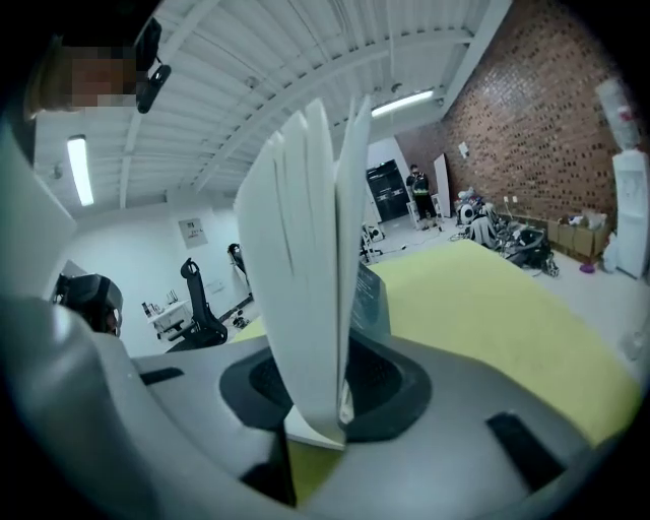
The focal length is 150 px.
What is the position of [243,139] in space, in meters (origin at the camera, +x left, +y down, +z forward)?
(1.274, -1.761, 1.834)

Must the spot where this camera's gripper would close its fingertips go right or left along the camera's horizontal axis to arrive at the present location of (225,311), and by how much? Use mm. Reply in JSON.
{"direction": "left", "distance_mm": 2050}

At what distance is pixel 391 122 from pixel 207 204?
14.588 feet

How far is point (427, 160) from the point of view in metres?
4.09

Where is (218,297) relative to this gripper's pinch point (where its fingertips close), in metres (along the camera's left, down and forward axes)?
(2.167, 0.780, 2.554)

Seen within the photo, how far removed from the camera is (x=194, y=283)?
109.1 cm

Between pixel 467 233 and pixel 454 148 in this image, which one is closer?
pixel 467 233

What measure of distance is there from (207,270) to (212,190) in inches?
76.56

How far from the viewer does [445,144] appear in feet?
8.97

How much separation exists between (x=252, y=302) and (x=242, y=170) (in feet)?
9.56

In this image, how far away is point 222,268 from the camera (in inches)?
114.40

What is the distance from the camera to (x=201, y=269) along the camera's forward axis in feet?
8.14

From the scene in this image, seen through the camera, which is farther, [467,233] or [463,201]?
[463,201]

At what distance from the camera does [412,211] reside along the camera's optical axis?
3.63m

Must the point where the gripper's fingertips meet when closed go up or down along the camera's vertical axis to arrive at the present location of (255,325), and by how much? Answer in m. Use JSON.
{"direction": "down", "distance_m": 0.128}

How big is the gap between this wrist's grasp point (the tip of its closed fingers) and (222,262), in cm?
360.9

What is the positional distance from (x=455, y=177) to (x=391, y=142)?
5400 millimetres

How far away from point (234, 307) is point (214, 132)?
126.27 inches

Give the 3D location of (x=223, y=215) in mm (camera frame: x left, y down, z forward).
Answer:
(2453, -947, 3197)

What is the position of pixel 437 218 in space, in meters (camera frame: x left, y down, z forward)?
(-2.551, -0.853, 3.077)

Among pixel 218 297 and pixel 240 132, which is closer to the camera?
pixel 240 132

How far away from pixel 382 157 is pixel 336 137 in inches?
220.49

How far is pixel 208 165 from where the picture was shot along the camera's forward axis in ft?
7.08

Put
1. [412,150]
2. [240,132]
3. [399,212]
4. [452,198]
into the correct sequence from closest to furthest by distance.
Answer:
[240,132] → [452,198] → [412,150] → [399,212]

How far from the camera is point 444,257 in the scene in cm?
30.5

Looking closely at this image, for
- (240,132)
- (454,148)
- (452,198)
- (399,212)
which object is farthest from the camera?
(399,212)

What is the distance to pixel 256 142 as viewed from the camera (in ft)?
7.57
